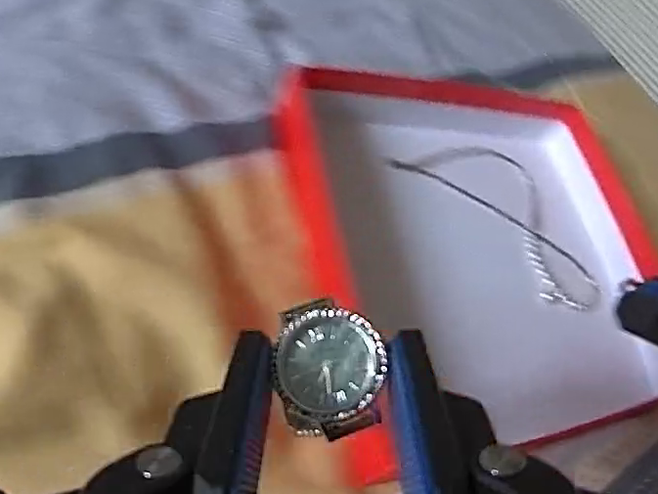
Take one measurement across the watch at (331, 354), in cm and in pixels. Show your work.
Physical span ≈ 2.8 cm
Opposite edges: (331, 300), (331, 440)
Apparent span = 440 − 300 = 140 px
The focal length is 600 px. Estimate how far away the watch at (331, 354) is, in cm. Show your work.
Depth = focal length × physical span ÷ apparent span = 600 × 2.8 ÷ 140 = 12.0 cm
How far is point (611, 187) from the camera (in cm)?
35.4
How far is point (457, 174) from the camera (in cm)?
35.9
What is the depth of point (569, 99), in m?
0.458
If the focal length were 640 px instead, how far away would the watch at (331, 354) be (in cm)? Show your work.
Depth = focal length × physical span ÷ apparent span = 640 × 2.8 ÷ 140 = 12.8 cm
